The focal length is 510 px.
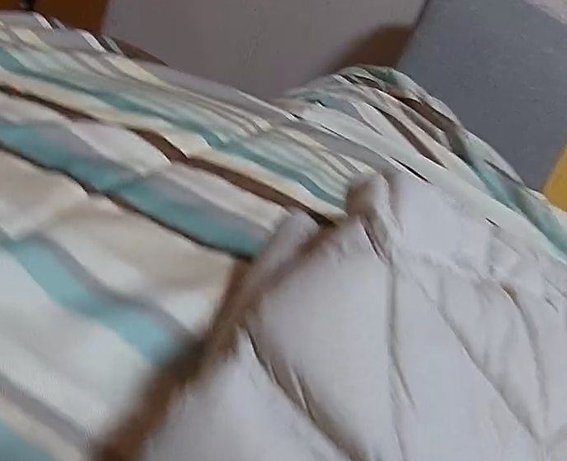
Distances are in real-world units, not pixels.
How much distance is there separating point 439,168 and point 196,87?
0.353 metres

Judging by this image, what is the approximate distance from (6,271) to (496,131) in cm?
96.6

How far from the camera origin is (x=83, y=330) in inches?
8.26

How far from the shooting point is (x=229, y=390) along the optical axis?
12.6cm

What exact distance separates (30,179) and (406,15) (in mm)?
1202

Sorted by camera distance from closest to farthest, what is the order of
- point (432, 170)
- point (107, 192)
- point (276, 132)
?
point (107, 192), point (276, 132), point (432, 170)

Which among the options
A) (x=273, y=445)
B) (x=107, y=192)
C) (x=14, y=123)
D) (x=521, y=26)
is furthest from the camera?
(x=521, y=26)

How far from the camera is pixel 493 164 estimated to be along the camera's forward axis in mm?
934

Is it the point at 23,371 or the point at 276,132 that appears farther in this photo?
the point at 276,132

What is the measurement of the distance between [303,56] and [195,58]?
0.343 meters

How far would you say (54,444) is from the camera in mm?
162

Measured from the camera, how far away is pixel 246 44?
4.694 feet

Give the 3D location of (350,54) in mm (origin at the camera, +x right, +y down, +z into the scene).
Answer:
(185, -491, 1338)

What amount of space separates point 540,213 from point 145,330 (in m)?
0.892

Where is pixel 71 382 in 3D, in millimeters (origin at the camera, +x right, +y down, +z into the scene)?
(-86, 59, 187)

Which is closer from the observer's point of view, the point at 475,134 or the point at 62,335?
the point at 62,335

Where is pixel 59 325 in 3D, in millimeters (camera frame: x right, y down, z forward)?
(-100, 39, 208)

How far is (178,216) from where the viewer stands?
12.18 inches

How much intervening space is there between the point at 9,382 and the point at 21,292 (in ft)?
0.170

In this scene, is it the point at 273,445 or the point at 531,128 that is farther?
the point at 531,128

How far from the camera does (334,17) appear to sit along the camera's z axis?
131.9 cm

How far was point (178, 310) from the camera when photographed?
0.767 feet

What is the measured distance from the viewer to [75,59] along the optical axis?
52.5cm
